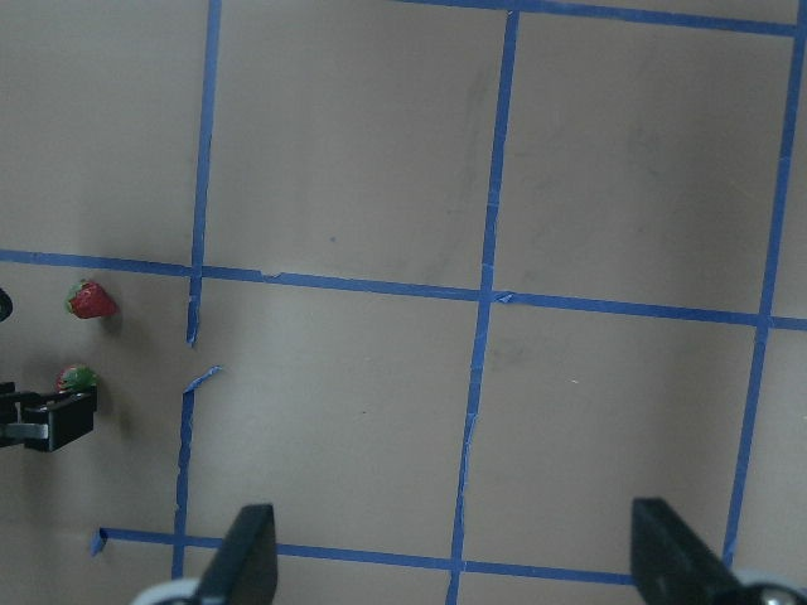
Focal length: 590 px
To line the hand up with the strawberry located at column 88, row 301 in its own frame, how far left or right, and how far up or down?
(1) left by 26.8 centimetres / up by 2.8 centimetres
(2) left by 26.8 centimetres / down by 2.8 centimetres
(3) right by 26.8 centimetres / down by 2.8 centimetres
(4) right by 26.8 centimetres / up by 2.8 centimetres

1

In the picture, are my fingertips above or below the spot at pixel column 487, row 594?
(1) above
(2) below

1

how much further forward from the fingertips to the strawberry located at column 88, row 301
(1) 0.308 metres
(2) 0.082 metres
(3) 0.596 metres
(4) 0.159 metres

1

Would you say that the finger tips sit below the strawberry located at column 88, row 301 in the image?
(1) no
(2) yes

2

